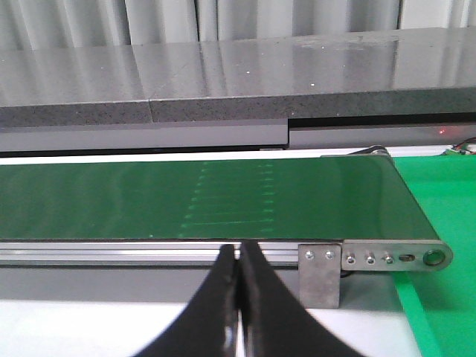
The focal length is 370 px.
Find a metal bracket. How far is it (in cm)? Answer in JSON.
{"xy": [320, 259], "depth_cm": 29.7}
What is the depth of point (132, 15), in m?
1.16
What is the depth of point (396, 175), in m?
0.37
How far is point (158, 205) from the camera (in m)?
0.35
